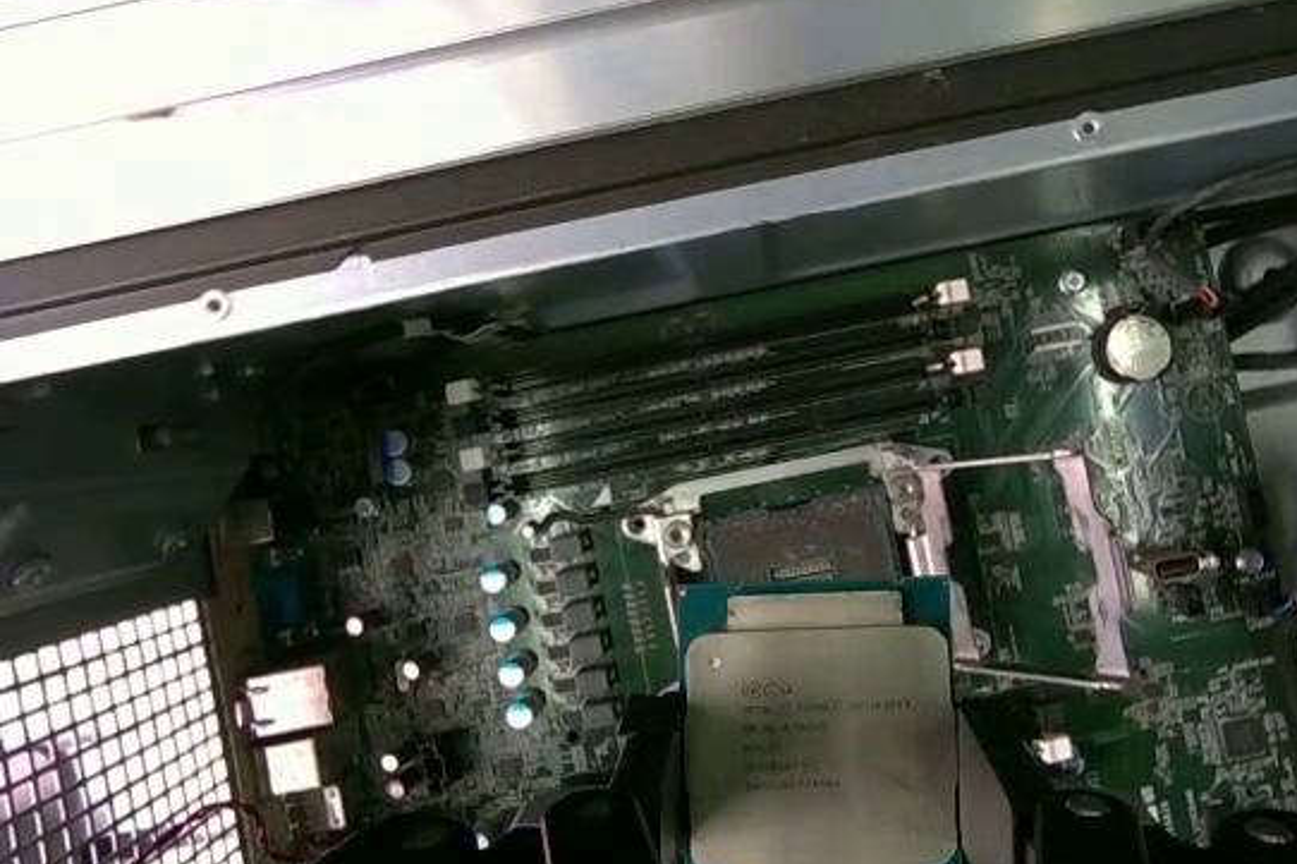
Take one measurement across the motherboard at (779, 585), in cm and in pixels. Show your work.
Physical size ≈ 30.1 cm
Edges: (267, 657), (1265, 518)
Size in the image = √((1265 - 267)² + (657 - 518)²) = 1008 px
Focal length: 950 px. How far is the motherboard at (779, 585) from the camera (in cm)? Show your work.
Distance = focal length · physical size / size in the image = 950 · 30.1 / 1008 = 28.4 cm
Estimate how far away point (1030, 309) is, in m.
0.292
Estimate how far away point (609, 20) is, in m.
0.320
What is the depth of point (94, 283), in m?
0.146
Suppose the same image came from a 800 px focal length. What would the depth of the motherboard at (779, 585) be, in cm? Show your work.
Distance = focal length · physical size / size in the image = 800 · 30.1 / 1008 = 23.9 cm
